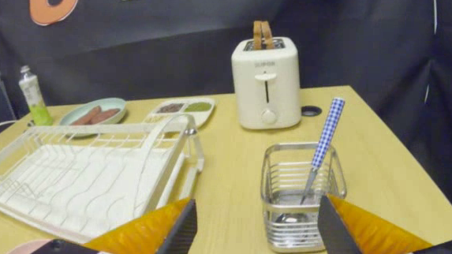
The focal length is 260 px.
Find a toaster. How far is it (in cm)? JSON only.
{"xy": [267, 72], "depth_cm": 41.8}
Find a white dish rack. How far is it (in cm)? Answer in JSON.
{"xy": [77, 177], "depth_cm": 32.3}
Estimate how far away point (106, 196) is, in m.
0.290
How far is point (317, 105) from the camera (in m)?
0.593
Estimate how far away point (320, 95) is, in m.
0.657
